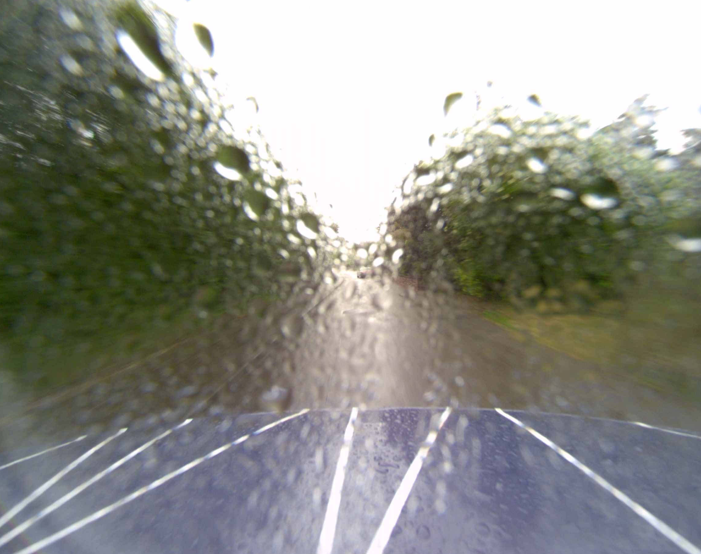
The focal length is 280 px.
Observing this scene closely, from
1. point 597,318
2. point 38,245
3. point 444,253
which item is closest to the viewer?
point 38,245

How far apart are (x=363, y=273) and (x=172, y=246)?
1309 inches

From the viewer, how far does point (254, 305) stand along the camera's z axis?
9.56m

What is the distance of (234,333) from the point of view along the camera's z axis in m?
6.78

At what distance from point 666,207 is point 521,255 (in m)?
3.04

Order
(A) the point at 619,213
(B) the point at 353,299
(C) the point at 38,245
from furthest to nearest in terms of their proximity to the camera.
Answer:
1. (B) the point at 353,299
2. (A) the point at 619,213
3. (C) the point at 38,245

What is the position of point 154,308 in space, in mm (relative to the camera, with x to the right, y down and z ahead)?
(-3876, 613, 5626)

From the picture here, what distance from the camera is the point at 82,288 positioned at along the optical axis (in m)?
4.09

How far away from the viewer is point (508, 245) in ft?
23.4

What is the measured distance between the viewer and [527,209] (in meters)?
5.95

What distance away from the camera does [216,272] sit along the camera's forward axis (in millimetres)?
7497

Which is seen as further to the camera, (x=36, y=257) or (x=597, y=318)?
(x=597, y=318)

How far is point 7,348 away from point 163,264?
2489 millimetres

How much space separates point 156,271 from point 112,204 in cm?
256

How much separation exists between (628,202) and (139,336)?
34.3 ft

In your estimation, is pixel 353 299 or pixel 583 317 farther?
pixel 353 299

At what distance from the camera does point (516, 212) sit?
6078 millimetres

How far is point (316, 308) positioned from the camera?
1117 cm

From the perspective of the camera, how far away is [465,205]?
717 centimetres

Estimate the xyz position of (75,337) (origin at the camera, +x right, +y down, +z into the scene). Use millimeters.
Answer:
(-3667, 800, 3833)

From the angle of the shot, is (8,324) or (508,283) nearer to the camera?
(8,324)

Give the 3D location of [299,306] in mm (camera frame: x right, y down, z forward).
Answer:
(-2046, 1196, 11497)

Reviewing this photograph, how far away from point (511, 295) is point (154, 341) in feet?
27.7
